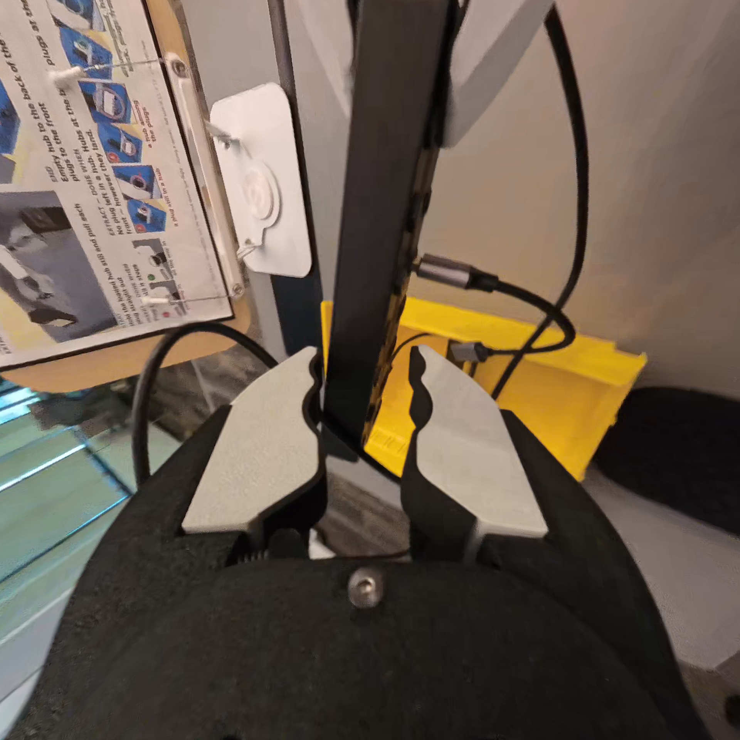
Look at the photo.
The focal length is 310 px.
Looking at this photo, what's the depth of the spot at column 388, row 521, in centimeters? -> Approx. 205.5 cm.
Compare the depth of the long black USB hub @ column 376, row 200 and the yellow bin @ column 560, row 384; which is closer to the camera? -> The long black USB hub.
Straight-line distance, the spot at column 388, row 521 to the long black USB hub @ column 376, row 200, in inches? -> Approx. 87.9 in.
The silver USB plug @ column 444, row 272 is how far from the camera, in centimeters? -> Approx. 12.3 cm.
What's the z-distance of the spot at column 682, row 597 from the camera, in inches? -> Approx. 14.2 in.
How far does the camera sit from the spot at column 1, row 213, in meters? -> Approx. 0.252 m.
